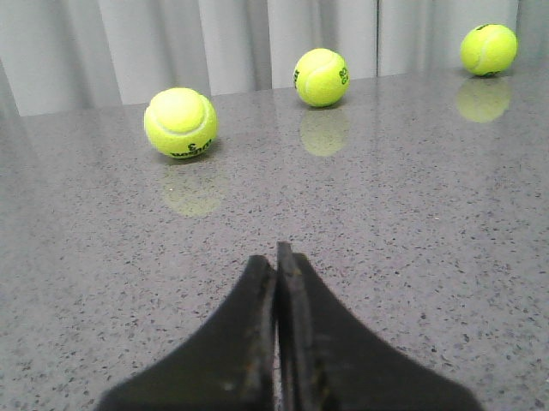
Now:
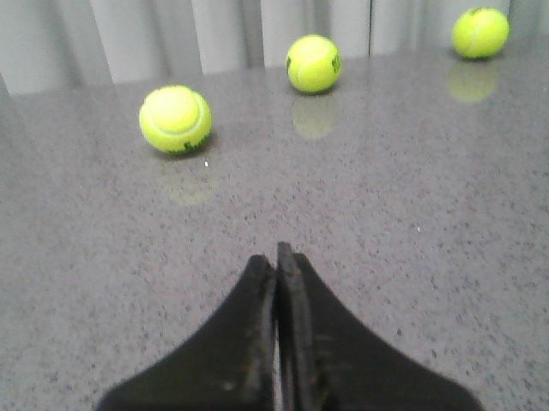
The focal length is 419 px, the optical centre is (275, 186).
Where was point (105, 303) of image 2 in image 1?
[95, 291]
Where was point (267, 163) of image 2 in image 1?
[273, 165]
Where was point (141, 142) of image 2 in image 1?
[146, 150]
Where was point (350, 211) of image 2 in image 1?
[362, 204]
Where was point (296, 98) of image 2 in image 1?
[304, 111]
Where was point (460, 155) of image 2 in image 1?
[476, 153]
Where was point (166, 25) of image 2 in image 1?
[177, 48]
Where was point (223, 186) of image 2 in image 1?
[227, 185]
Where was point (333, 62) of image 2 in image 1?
[340, 73]
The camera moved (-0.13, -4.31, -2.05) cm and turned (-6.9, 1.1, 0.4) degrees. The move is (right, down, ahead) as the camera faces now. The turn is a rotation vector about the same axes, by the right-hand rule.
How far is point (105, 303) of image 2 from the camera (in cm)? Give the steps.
Same point in image 1: (95, 291)
Lens distortion: small
Corrected for the turn = (95, 291) rotated by (6.9, -1.1, -0.4) degrees = (90, 241)
Shift in y = 241 − 303 = -62 px
Pixels from centre = 241 − 186 = 55 px
Depth = (focal length × move down − pixels from centre × move ahead) / shift = (419 × (-4.31) − 55 × (-2.05)) / (-62) = (-1805.89 − (-112.75)) / (-62) = -1693.14 / (-62) = 27.3 cm
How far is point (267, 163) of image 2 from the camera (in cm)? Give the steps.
Same point in image 1: (273, 165)
Lens distortion: small
Corrected for the turn = (273, 165) rotated by (6.9, -1.1, -0.4) degrees = (265, 114)
Shift in y = 114 − 163 = -49 px
Pixels from centre = 114 − 186 = -72 px
Depth = (focal length × move down − pixels from centre × move ahead) / shift = (419 × (-4.31) − (-72) × (-2.05)) / (-49) = (-1805.89 − 147.6) / (-49) = -1953.49 / (-49) = 39.9 cm
